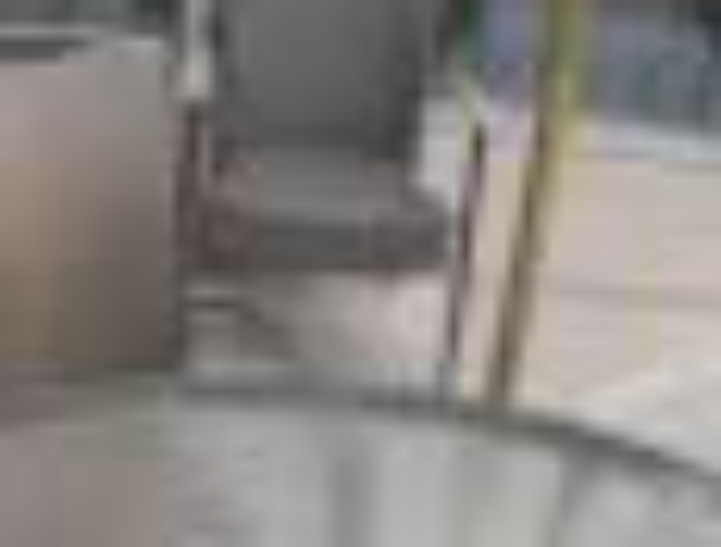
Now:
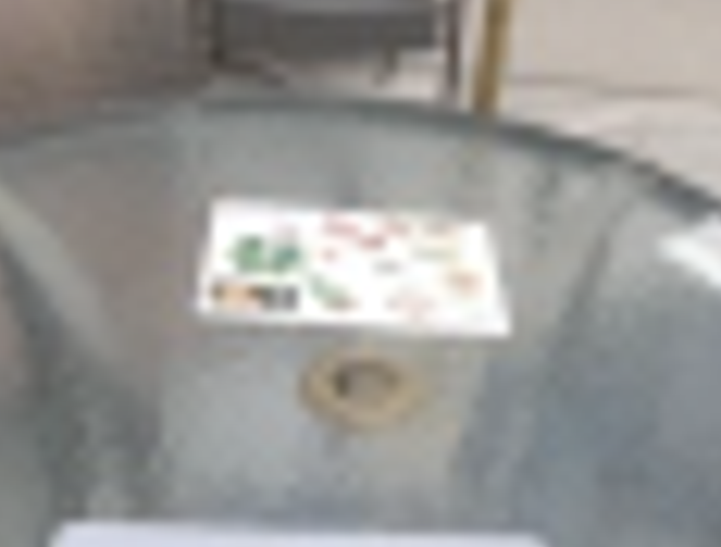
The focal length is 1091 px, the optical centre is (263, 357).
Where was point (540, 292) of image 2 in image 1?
out of view
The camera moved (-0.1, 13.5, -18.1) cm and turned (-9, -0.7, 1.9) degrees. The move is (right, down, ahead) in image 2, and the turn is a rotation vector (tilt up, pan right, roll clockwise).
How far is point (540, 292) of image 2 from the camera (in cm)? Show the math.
Same point in image 1: out of view, so can't triangulate
Estimated depth ≈ 78.6 cm
